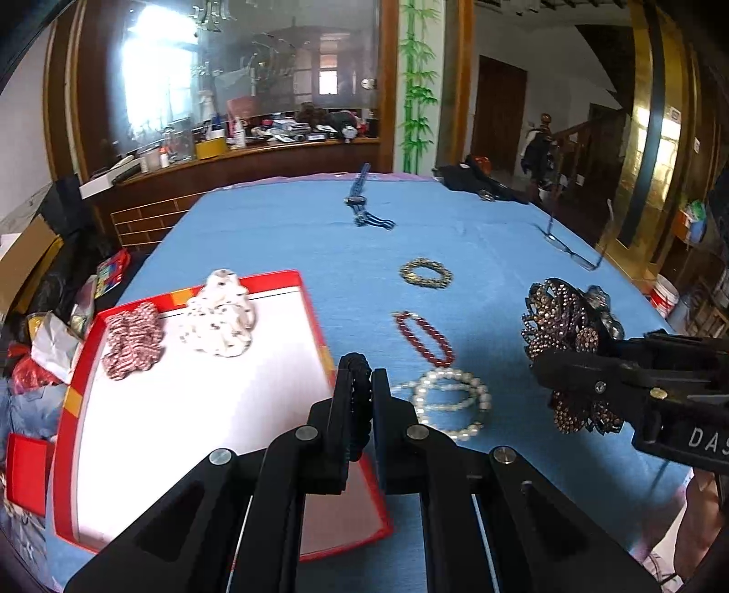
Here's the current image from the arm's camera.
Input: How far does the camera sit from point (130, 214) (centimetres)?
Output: Around 76.5 centimetres.
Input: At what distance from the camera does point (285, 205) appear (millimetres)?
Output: About 532 millimetres from the camera.
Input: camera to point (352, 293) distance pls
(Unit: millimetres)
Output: 320 millimetres, roughly.
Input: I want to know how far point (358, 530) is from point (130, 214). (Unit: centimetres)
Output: Close to 120.2 centimetres.
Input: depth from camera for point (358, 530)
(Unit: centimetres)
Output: Somewhere near 13.5 centimetres.
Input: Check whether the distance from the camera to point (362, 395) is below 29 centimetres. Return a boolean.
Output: True
